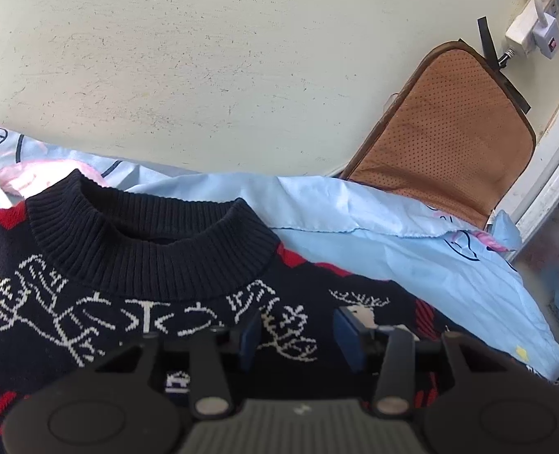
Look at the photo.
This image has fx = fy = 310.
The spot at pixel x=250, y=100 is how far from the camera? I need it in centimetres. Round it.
28 centimetres
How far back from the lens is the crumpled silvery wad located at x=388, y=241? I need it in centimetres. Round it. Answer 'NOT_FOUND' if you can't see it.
NOT_FOUND
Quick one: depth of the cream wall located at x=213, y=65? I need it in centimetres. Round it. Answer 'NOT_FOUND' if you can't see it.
25 centimetres
